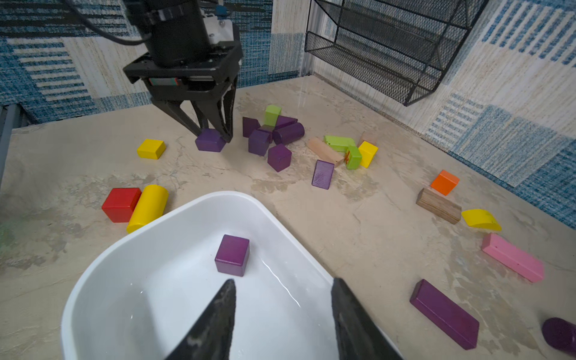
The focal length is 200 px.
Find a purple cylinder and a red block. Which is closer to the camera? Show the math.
Purple cylinder: at (289, 134), depth ≈ 38.7 cm
Red block: at (118, 205), depth ≈ 23.6 cm
Comparison: 23.6 < 38.7
Closer to the camera: red block
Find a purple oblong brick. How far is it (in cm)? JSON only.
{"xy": [325, 168], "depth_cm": 33.4}
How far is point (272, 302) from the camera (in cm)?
21.3
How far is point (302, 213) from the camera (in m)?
0.297
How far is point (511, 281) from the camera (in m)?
0.265
